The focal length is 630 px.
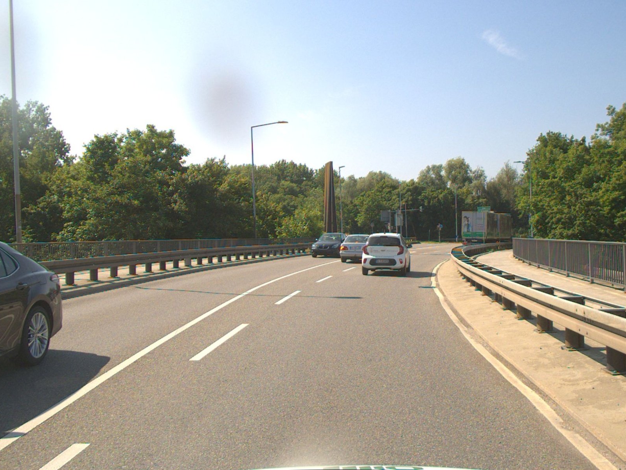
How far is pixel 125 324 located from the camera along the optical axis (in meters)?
10.8

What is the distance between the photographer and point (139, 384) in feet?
21.8

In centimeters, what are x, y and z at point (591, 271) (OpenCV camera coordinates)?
(687, 85, 1534)

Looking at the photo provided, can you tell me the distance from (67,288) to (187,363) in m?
1.76

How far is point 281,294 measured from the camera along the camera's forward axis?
15.9 metres

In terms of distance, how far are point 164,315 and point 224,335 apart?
2.71 m

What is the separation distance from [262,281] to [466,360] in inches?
500

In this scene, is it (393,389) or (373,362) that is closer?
(393,389)

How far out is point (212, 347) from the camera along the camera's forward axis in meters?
8.88

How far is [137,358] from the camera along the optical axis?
7962 mm

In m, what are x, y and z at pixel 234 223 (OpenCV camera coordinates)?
(-5.38, -0.76, 43.71)

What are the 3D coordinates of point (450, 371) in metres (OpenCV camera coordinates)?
(1.56, 1.48, 7.15)

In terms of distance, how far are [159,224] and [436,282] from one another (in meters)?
24.4

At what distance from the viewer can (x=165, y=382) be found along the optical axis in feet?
22.1

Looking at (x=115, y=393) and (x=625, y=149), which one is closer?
(x=115, y=393)

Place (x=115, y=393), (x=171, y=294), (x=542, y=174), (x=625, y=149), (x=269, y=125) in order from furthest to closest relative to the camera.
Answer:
(x=542, y=174)
(x=625, y=149)
(x=269, y=125)
(x=171, y=294)
(x=115, y=393)

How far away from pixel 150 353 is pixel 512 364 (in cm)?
454

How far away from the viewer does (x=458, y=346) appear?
866 cm

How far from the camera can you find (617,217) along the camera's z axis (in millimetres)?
50960

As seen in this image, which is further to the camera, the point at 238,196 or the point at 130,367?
the point at 238,196

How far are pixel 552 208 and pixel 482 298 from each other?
150 feet

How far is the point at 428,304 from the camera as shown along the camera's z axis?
44.9ft

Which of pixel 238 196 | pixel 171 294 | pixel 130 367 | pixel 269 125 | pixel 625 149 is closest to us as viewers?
pixel 130 367
